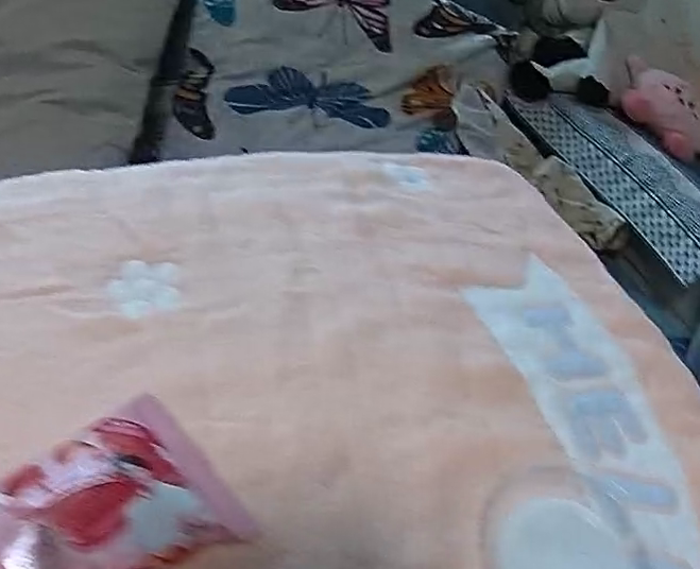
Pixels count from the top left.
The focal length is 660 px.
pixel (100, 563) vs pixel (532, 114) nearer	pixel (100, 563)
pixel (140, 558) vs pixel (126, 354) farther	pixel (126, 354)
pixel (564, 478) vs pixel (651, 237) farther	pixel (651, 237)
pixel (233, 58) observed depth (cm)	100.1
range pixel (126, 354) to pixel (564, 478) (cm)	21.6
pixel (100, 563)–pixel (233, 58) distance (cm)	93.6
